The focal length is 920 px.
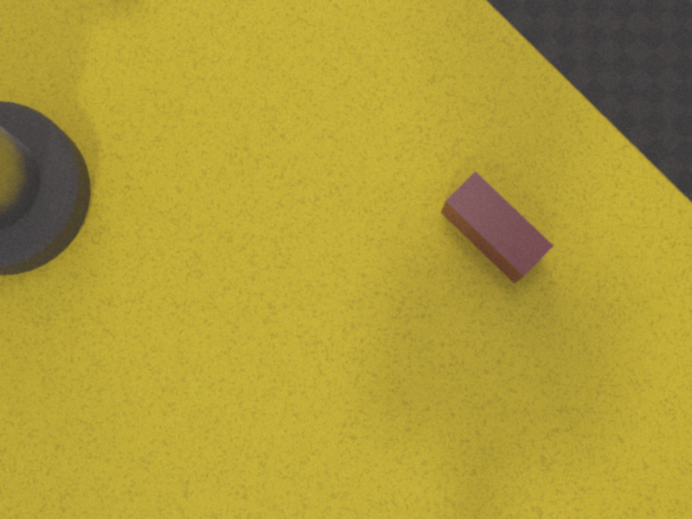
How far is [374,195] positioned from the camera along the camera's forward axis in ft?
2.01

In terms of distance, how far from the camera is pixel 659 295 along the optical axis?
1.965ft

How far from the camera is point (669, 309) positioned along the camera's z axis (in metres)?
0.60

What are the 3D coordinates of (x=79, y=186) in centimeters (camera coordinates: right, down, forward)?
(-16.9, -4.6, 58.6)

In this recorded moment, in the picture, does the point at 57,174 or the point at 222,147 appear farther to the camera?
the point at 222,147

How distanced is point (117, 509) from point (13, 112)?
0.852ft

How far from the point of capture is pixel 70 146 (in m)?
0.59

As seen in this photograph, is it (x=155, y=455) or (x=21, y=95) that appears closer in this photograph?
(x=155, y=455)

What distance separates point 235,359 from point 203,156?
13.7cm

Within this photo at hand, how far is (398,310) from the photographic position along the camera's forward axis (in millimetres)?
600

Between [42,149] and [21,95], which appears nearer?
[42,149]

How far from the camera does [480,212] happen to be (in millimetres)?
573

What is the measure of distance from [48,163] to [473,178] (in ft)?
0.88

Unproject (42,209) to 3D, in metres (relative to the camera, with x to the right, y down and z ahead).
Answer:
(-0.190, -0.031, 0.578)

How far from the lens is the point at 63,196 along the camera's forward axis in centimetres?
58.0

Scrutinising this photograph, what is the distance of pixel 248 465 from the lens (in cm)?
58.6
